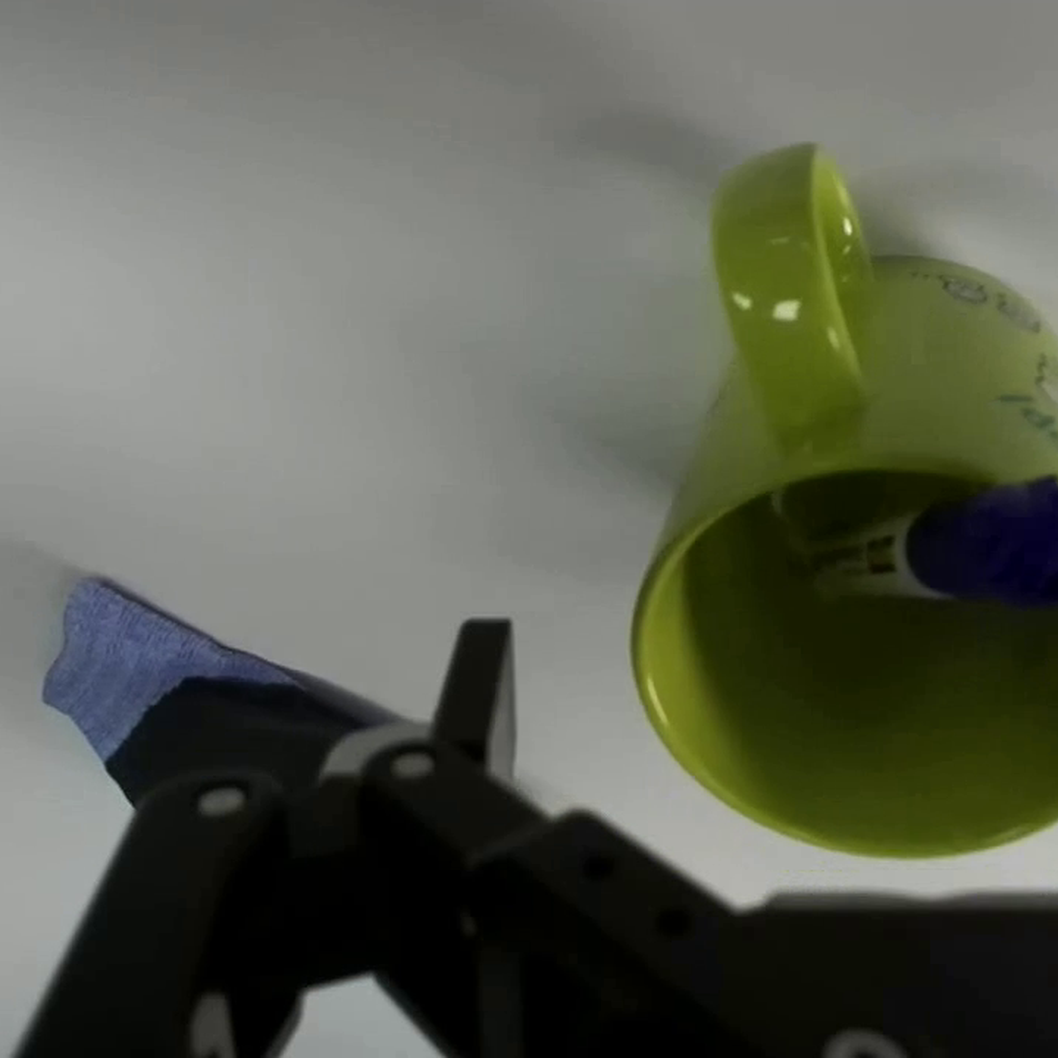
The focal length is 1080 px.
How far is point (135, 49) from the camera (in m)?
0.25
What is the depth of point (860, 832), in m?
0.20
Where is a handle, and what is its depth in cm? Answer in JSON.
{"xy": [786, 229], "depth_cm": 16.8}
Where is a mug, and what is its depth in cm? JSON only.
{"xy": [872, 717], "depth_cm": 23.0}
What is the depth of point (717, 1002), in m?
0.07
